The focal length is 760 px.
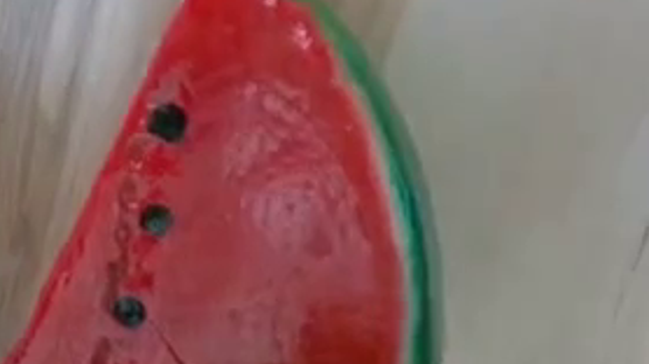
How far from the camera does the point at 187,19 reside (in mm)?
100

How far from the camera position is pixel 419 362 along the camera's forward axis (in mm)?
91

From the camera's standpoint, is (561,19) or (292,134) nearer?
(292,134)

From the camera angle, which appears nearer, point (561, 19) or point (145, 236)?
point (145, 236)

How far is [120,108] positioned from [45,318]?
0.03 metres

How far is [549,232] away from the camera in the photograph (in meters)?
0.13

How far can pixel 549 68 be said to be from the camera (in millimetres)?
126

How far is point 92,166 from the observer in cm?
11.9

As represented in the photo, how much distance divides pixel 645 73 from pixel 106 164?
86 mm

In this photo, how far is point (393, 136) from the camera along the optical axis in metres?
0.09

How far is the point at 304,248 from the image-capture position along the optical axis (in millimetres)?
93

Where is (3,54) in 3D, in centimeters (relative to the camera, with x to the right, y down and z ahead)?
(-4.9, -1.9, 11.3)

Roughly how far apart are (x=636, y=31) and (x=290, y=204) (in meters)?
0.07

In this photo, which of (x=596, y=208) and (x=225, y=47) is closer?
(x=225, y=47)

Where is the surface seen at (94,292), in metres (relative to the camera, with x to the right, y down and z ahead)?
(-0.033, 0.016, 0.104)

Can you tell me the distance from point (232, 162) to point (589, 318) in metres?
0.08

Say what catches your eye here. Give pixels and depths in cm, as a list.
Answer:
- green rind (423,320): 9.1 cm
- slice (264,297): 9.4 cm

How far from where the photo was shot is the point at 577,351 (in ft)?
0.46
